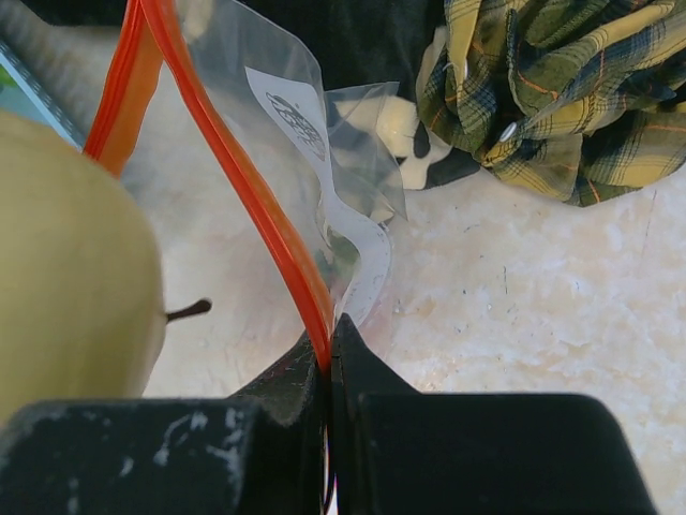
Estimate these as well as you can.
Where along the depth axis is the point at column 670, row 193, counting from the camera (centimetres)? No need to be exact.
~39 centimetres

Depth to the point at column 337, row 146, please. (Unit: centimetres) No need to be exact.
~32 centimetres

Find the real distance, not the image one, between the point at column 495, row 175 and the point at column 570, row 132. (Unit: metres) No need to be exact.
~0.10 metres

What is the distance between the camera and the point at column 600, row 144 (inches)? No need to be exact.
~14 inches

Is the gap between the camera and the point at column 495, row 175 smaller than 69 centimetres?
yes

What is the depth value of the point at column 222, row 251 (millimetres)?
~373 millimetres

